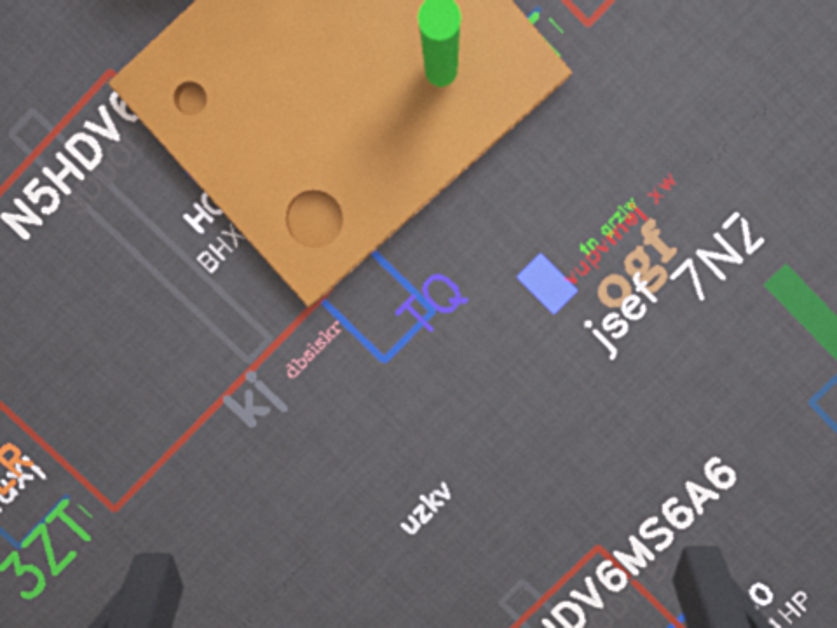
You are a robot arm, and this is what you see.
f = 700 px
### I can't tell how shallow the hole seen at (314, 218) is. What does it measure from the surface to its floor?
Roughly 4 mm.

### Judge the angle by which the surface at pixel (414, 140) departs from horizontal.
Roughly 0 degrees.

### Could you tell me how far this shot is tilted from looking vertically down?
Roughly 6 degrees.

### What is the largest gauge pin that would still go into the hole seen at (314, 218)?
Roughly 16 mm.

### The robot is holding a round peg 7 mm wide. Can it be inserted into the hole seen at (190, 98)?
Yes.

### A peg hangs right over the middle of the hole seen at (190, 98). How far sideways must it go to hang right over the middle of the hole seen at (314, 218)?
Roughly 48 mm.

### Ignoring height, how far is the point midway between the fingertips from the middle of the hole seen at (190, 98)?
Roughly 116 mm.

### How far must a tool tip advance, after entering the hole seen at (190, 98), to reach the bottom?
Roughly 5 mm.

